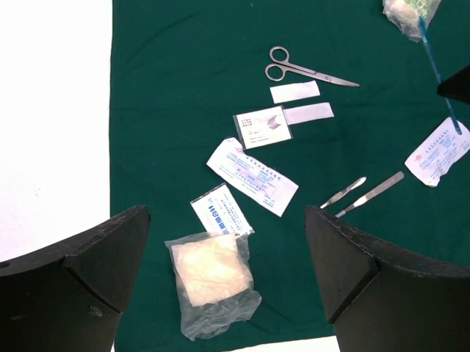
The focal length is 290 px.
If the dark green cloth drape located at <189, 60> were turned to face the bagged gauze located at <404, 12>, would it be facing to the left or right in the photo?
Answer:
Right
If the image centre were the origin and the x-axis pointed right, would the bagged gauze located at <404, 12>'s x value be positive or negative?
Answer:
Positive
Taking the gripper as zero, is the blue translucent stick located at <427, 43>'s sideways error toward the camera's left or right?
Answer:
Right
If this photo were printed on clear film and viewed from the back, would the dark green cloth drape located at <189, 60> be on the right or left of the blue translucent stick located at <427, 43>?
Answer:
Right
